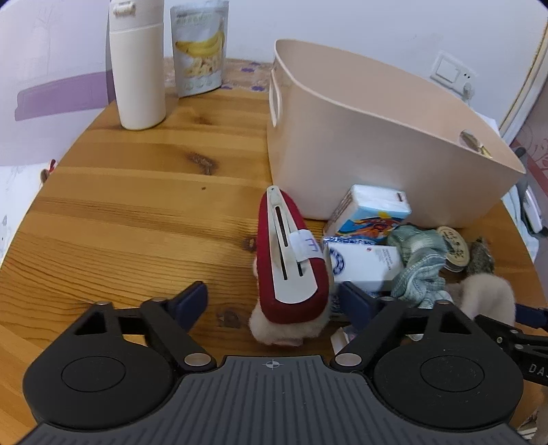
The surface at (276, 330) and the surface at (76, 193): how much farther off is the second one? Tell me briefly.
I'd say 6.4 cm.

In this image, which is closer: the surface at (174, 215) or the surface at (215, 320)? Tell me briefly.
The surface at (215, 320), I think.

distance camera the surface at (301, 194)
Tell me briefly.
Looks like 19.9 cm.

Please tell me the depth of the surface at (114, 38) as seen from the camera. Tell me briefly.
17.7 cm from the camera.

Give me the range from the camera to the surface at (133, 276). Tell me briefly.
17.0 cm from the camera.

